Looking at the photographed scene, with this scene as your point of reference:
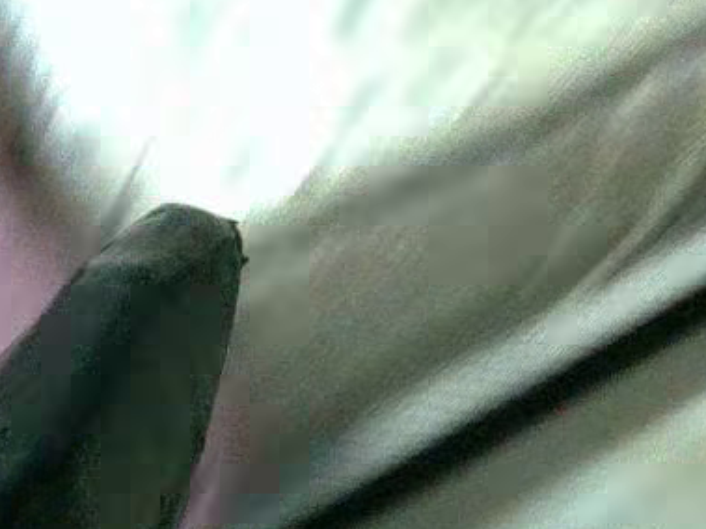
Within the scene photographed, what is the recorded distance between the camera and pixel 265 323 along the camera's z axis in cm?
16.3

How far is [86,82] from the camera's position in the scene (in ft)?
0.567

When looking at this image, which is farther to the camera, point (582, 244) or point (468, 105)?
point (582, 244)

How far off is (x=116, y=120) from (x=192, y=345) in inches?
3.83

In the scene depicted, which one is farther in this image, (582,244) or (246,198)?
(582,244)

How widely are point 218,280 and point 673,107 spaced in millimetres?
122

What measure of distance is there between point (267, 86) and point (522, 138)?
0.190 feet

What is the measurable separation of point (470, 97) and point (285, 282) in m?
0.056

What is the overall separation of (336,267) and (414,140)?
32 millimetres

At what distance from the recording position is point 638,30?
164 millimetres

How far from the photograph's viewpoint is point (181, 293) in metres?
0.082

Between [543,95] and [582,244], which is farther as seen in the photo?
[582,244]

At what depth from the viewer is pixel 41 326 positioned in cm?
7.1

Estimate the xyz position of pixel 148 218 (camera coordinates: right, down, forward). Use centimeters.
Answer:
(-2.5, -0.6, 9.6)

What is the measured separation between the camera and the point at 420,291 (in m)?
0.172

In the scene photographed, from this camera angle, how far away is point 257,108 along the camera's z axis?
16.7 cm

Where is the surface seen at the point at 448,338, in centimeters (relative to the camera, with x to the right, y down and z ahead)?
(2.4, 1.8, 18.8)

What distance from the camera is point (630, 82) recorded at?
16.4 cm

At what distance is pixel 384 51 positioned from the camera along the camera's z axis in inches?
6.60

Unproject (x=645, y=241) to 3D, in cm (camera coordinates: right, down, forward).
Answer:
(7.9, -0.6, 19.7)
